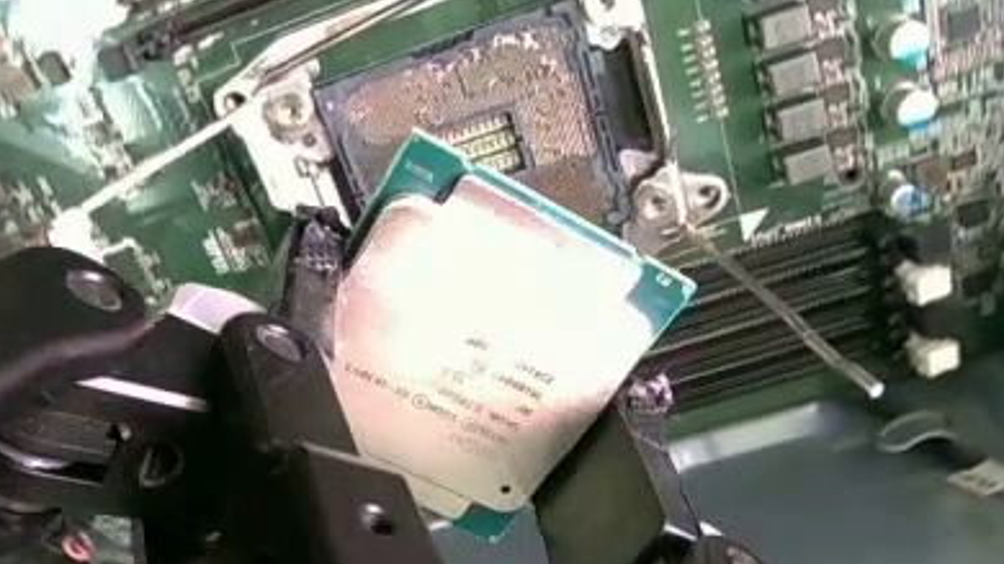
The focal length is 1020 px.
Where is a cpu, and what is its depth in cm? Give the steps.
Location: (505, 346)
Edges: (345, 265), (601, 409)
Size in the image = sqrt((601 - 345)**2 + (409 - 265)**2) = 294 px
Physical size ~ 4.4 cm
Depth = focal length * physical size / size in the image = 1020 * 4.4 / 294 = 15.3 cm
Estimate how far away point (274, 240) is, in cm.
24.4
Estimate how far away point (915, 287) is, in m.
0.23
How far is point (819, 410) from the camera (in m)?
0.26
